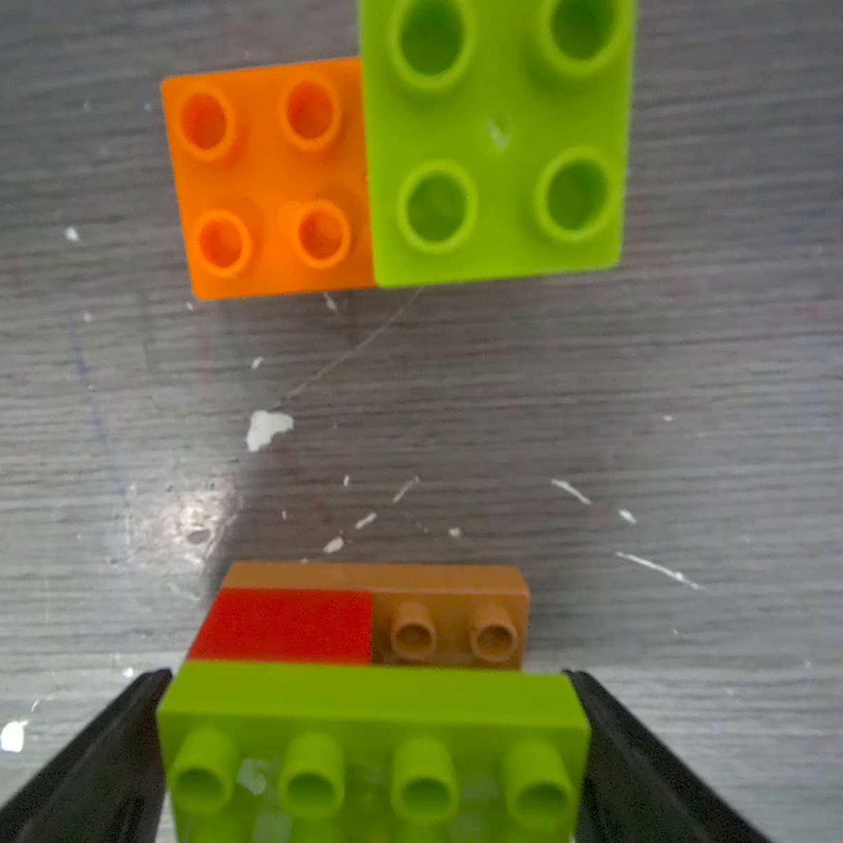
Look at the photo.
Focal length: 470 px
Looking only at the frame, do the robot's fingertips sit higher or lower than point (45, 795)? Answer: higher
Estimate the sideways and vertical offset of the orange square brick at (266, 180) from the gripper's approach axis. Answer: 0.7 inches left and 3.4 inches up
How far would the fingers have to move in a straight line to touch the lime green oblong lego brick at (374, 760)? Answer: 1.0 inches
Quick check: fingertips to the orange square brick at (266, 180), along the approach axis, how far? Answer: 0.7 inches
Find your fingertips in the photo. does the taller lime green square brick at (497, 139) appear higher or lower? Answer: higher
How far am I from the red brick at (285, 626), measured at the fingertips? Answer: 1.0 inches
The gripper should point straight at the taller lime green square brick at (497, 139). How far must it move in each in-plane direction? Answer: 0.5 inches right and 3.6 inches up
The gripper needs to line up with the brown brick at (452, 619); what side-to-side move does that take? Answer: 0.6 inches right
